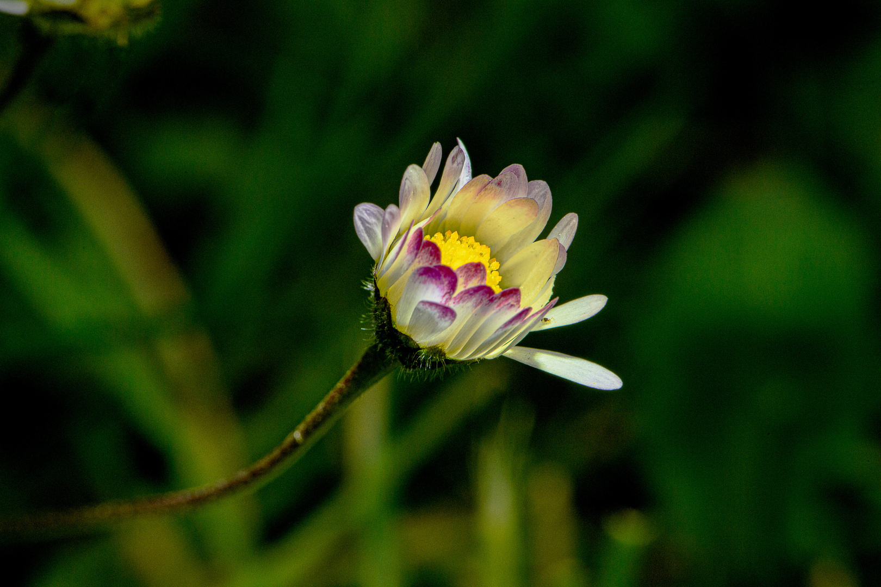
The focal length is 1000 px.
The depth of the yellow floret at (466, 254) is 7 cm.
Straight-line distance, the flower head at (473, 270) to the drooping petal at (566, 367): 1 cm.
The surface at (394, 258) lies at roughly 7 cm from the camera.
Measured point to point, the surface at (394, 258) and the pale yellow petal at (506, 222) are 1 cm apart.
Along the camera's viewing axis, the pale yellow petal at (506, 222) is 7 cm out.
The surface at (380, 236) appears at a camera distance of 7 cm.
The drooping petal at (566, 367) lies at roughly 7 cm from the camera.
